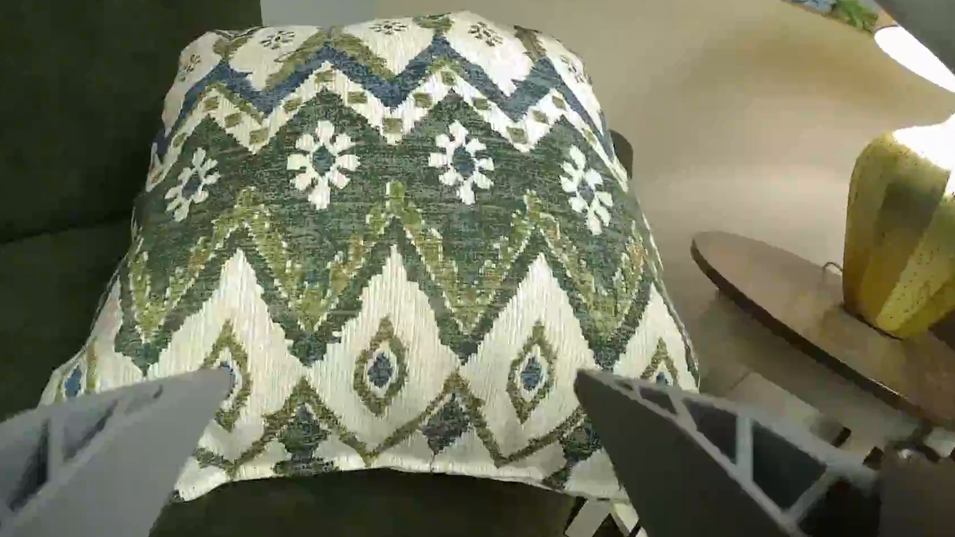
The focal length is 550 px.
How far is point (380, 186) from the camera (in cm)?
31.1
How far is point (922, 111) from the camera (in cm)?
108.3
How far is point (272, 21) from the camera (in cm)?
137.0
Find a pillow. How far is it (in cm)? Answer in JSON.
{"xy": [389, 222], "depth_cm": 30.3}
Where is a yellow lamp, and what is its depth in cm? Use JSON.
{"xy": [934, 203], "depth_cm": 69.2}
